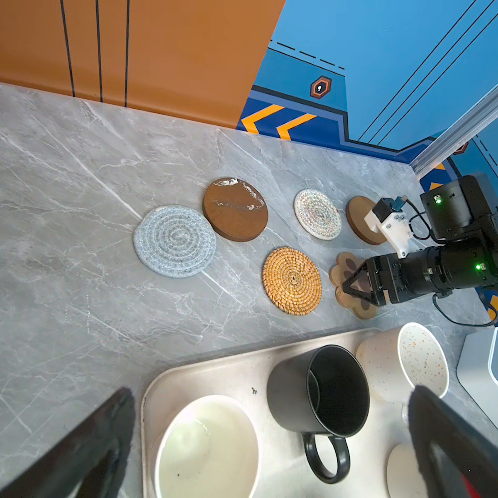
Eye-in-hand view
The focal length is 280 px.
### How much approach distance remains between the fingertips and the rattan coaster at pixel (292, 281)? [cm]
roughly 30.9 centimetres

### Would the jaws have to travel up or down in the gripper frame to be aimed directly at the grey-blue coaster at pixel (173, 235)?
down

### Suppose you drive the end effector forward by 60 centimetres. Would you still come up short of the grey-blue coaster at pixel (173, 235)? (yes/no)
no

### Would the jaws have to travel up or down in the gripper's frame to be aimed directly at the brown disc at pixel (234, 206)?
down

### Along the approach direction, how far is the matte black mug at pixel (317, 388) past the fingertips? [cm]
roughly 19.5 centimetres

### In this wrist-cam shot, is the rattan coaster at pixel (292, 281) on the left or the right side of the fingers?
right

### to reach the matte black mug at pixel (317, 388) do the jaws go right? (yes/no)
yes

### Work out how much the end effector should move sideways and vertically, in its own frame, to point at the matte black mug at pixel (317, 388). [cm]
right 6.4 centimetres, down 24.5 centimetres

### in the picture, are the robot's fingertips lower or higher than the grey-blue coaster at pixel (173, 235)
lower

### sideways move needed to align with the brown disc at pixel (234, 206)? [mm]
left 57 millimetres

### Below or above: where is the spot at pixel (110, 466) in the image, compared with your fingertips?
below

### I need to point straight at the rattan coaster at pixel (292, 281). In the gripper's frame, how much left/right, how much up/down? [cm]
right 3.5 centimetres, down 15.9 centimetres

